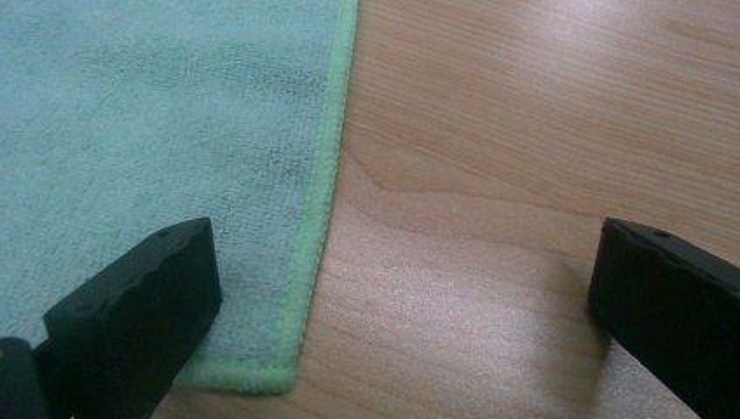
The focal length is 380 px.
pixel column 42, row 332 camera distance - 82 mm
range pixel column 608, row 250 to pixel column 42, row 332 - 122 mm
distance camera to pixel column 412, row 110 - 124 mm
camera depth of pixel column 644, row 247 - 70 mm
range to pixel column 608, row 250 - 78 mm
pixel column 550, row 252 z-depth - 104 mm
